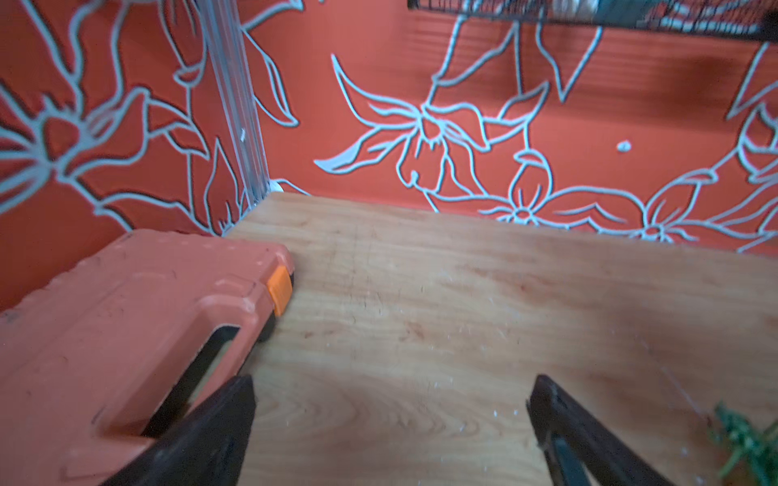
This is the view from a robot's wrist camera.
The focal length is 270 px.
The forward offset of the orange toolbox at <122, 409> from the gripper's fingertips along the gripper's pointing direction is 4 cm.
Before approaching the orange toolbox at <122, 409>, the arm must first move 17 cm to the left and 8 cm down.
